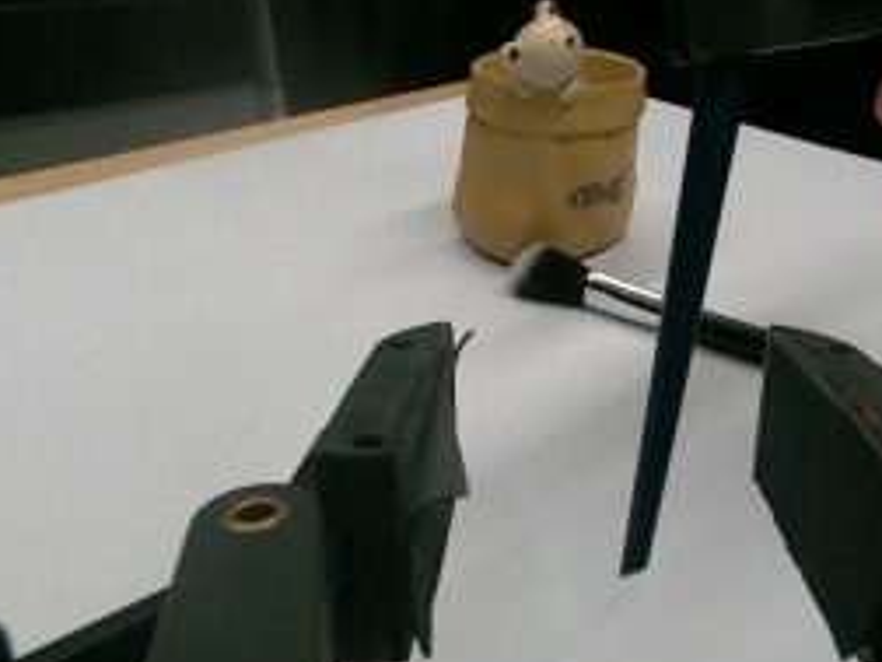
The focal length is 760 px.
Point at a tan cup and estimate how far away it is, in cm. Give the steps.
Position in the image: (547, 173)
Opposite edges: (463, 145), (636, 166)
Apparent size = √((636 - 463)² + (166 - 145)²) = 174 px
True size ≈ 7.6 cm
Distance = focal length × true size / apparent size = 760 × 7.6 / 174 = 33.2 cm
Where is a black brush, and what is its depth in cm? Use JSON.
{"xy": [554, 278], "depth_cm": 30.6}
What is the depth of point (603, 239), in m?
0.343
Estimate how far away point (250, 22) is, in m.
1.702
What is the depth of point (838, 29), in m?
0.116
